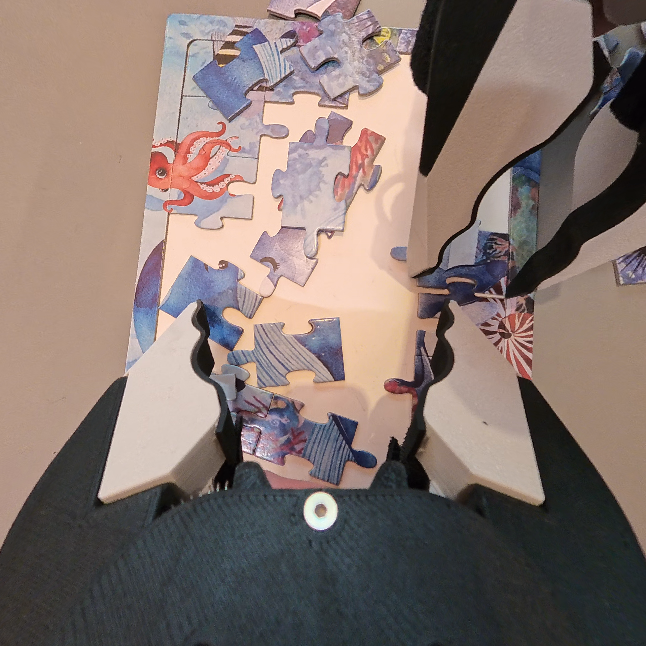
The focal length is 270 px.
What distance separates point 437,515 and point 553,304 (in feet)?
0.494

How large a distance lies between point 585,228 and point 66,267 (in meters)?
0.241

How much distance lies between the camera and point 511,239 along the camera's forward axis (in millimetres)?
150

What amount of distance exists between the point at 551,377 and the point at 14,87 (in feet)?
1.119

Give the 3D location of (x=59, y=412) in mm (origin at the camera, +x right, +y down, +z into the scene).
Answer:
(-141, 48, 145)

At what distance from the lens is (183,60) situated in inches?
6.13

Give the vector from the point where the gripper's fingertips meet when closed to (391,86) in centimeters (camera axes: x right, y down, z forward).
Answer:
(3.9, -12.0, 0.3)

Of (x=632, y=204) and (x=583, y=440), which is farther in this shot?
(x=583, y=440)

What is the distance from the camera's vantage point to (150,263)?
0.491ft

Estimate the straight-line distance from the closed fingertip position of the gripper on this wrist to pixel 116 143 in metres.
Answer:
0.145

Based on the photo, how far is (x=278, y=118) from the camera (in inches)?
6.14

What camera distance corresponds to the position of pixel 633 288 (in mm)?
148

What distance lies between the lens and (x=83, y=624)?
0.038m

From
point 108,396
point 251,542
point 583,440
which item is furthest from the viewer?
point 583,440

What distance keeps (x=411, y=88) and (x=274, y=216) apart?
0.355 feet

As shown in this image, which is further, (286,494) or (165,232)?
(165,232)

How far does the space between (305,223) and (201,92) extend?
9.8 cm

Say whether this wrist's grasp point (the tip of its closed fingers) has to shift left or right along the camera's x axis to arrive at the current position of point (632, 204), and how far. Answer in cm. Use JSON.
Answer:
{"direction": "right", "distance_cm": 9.6}

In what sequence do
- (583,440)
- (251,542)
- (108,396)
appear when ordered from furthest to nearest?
(583,440)
(108,396)
(251,542)

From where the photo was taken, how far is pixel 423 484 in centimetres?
13.2

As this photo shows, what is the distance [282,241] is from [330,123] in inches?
2.88

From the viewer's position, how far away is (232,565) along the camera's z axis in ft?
0.141

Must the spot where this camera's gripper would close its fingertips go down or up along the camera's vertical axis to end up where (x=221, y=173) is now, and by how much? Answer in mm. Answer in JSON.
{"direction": "up", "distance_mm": 68}

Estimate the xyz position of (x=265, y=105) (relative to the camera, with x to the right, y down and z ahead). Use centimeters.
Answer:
(-3.3, -12.5, 15.6)

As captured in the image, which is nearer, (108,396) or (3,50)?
(108,396)

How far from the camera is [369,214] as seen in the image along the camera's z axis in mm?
151

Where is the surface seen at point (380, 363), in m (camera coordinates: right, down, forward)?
(0.031, 0.022, 0.147)
